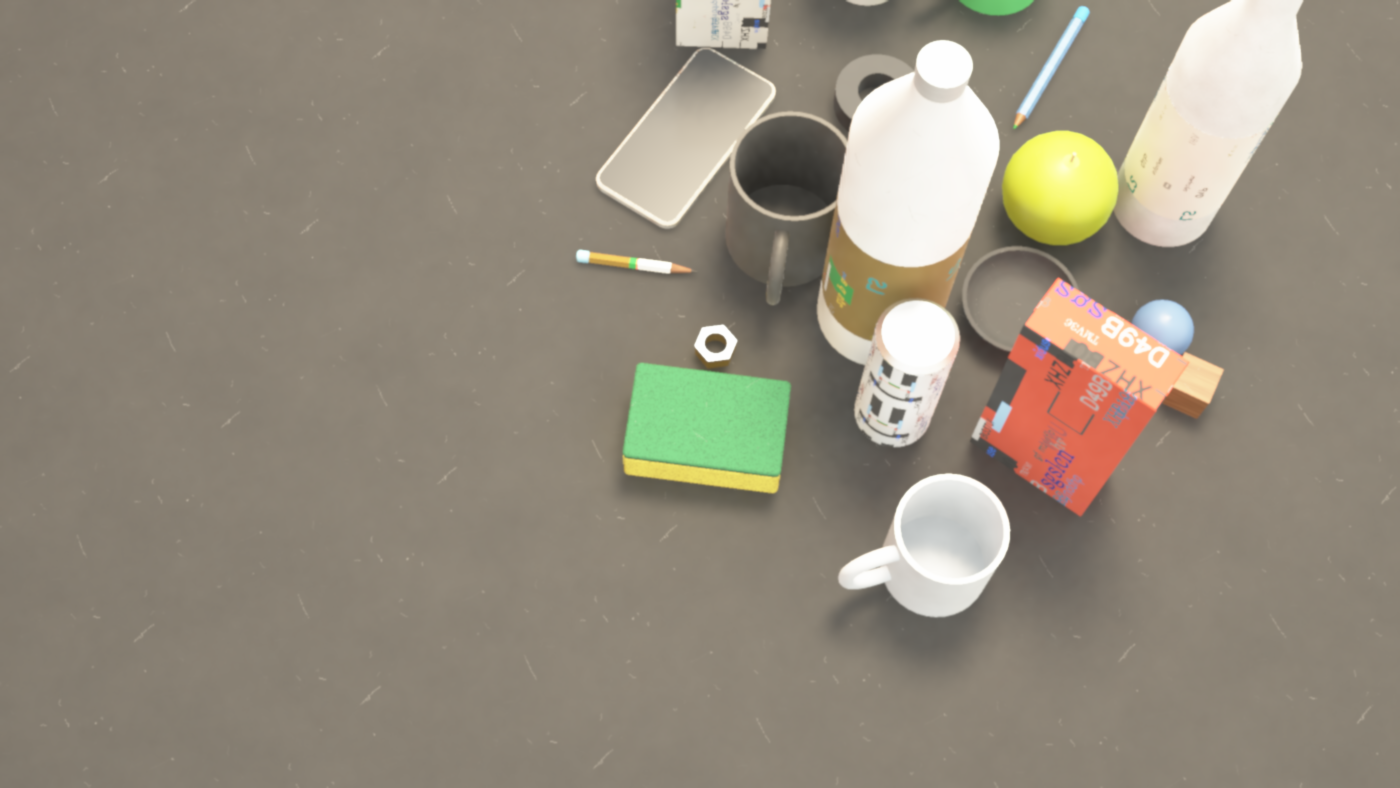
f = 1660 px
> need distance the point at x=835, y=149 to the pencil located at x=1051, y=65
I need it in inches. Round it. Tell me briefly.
roughly 9 inches
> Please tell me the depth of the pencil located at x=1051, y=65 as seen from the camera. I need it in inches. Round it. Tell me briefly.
Approximately 50 inches.
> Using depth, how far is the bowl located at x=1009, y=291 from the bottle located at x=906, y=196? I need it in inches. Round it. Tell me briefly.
Best guess: 10 inches.
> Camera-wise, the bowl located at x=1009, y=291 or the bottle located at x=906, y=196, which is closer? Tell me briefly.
It looks like the bottle is nearer.
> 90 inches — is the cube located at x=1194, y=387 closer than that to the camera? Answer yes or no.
Yes
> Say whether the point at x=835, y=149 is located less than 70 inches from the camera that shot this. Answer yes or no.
Yes
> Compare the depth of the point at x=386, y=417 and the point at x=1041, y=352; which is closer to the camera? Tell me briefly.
Closer: the point at x=1041, y=352
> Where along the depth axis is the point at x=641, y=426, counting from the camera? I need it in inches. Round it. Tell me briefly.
Somewhere near 44 inches.
